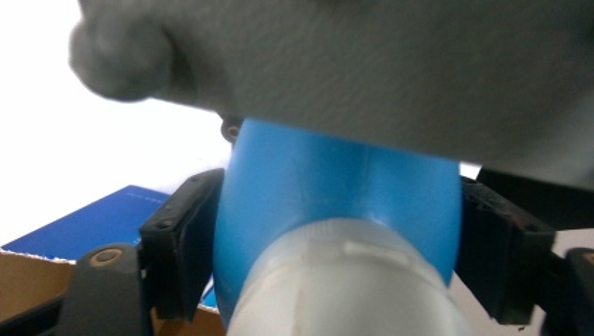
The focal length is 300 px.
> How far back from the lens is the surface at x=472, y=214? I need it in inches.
In this image, the depth of the surface at x=472, y=214 is roughly 3.2 inches.
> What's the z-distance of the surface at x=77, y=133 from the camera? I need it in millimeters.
The surface at x=77, y=133 sits 348 millimeters from the camera.
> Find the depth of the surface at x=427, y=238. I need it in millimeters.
From the viewpoint of this photo, the surface at x=427, y=238 is 70 millimeters away.
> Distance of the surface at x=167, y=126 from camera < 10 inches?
no
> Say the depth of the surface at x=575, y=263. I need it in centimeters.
The z-distance from the camera to the surface at x=575, y=263 is 6.4 centimeters.
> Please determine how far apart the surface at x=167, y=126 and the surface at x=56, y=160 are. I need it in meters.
Measured in 3D, the distance from the surface at x=167, y=126 to the surface at x=56, y=160 is 0.145 meters.
